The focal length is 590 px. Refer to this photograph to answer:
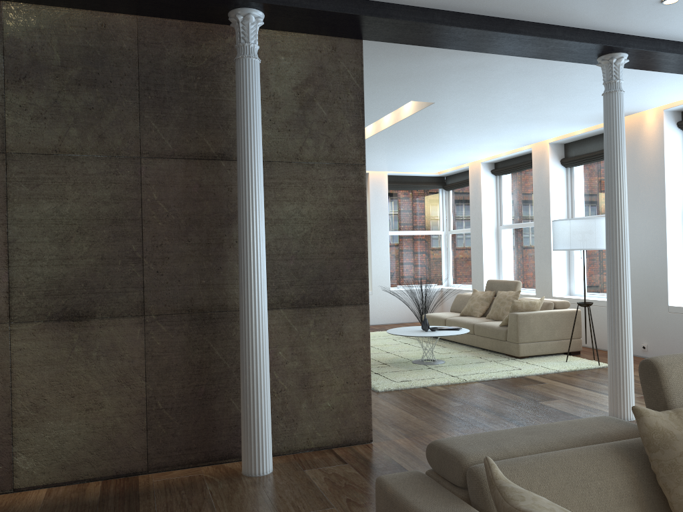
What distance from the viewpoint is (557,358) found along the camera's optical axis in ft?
24.2

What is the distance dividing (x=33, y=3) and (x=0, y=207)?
4.02ft

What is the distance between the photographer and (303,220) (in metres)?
4.10

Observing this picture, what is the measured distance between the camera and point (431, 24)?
3975 mm

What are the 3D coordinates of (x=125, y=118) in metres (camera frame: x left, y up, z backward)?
(1.36, 0.87, -3.72)

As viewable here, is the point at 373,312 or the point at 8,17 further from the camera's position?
the point at 373,312

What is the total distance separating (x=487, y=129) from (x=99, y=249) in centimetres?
568

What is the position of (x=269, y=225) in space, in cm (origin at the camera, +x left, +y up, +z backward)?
(49, 21, -402)

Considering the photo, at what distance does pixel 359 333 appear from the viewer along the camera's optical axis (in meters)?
4.23

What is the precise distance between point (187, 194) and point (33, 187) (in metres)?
0.90

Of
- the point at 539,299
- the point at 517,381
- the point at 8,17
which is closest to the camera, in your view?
the point at 8,17

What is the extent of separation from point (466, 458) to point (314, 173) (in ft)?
8.61

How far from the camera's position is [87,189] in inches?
143

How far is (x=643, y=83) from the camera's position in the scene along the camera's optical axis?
5.88 meters

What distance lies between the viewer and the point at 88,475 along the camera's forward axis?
362 centimetres

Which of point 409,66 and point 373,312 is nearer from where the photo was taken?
point 409,66

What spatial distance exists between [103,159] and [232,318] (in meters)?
1.29

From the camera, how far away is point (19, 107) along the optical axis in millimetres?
3519

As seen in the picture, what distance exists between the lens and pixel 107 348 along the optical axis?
3667mm

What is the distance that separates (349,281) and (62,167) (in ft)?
6.52

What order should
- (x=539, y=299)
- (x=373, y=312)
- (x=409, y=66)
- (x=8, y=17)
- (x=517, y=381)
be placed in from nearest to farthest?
(x=8, y=17), (x=409, y=66), (x=517, y=381), (x=539, y=299), (x=373, y=312)

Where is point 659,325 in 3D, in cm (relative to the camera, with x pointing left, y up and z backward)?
(-384, -83, -713)

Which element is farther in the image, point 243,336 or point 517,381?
point 517,381
